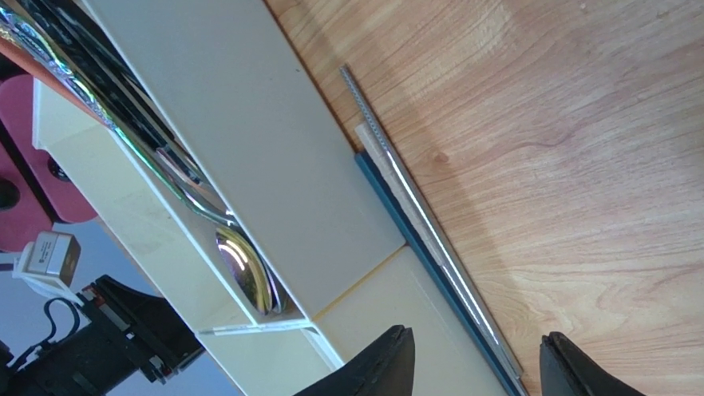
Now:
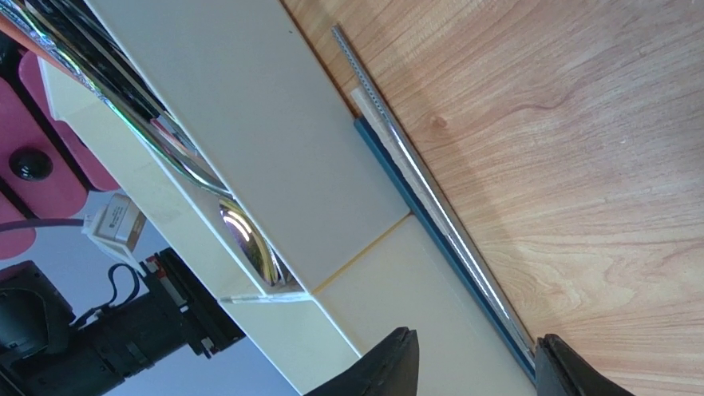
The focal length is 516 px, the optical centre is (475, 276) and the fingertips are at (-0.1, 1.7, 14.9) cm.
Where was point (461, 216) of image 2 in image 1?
[457, 247]
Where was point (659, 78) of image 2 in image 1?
[655, 120]
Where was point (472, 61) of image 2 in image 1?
[478, 102]
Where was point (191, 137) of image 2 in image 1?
[200, 163]
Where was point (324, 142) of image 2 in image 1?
[326, 174]
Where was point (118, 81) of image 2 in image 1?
[129, 111]
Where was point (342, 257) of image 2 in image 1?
[341, 285]
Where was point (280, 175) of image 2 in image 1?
[284, 204]
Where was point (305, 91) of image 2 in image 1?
[309, 125]
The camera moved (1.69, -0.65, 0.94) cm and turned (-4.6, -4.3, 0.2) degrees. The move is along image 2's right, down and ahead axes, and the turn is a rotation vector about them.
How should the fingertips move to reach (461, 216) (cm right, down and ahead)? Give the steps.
Same point in image 1: (457, 247)
Lens distortion: small
With the camera's turn undone = (457, 247) rotated by (4.6, 4.3, -0.2) degrees = (496, 205)
Shift in x = 496 - 461 = 35 px
Pixels from centre = 496 - 475 = 21 px
Depth = (focal length × move right - pixels from centre × move ahead) / shift = (516 × 1.69 - 21 × 0.94) / 35 = (872.04 - 19.74) / 35 = 852.3 / 35 = 24.4 cm
Right of the camera = (x - centre x) × depth / focal length = (461 - 475) × 24.4 / 516 = -0.7 cm
Down from the camera = (y - centre y) × depth / focal length = (216 - 276) × 24.4 / 516 = -2.8 cm
Offset = (right, down, depth) - fingertips = (-0.7, -2.8, 24.4) - (-0.1, 1.7, 14.9) = (-0.6, -4.5, 9.5) cm
Is that point where the fingertips would close? no
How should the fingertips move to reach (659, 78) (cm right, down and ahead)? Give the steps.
Same point in image 1: (655, 120)
Lens distortion: small
With the camera's turn undone = (655, 120) rotated by (4.6, 4.3, -0.2) degrees = (705, 67)
Shift in x = 705 - 659 = 46 px
Pixels from centre = 705 - 475 = 230 px
Depth = (focal length × move right - pixels from centre × move ahead) / shift = (516 × 1.69 - 230 × 0.94) / 46 = (872.04 - 216.2) / 46 = 655.84 / 46 = 14.3 cm
Right of the camera = (x - centre x) × depth / focal length = (659 - 475) × 14.3 / 516 = 5.1 cm
Down from the camera = (y - centre y) × depth / focal length = (78 - 276) × 14.3 / 516 = -5.5 cm
Offset = (right, down, depth) - fingertips = (5.1, -5.5, 14.3) - (-0.1, 1.7, 14.9) = (5.2, -7.2, -0.6) cm
Is that point where the fingertips would close? no
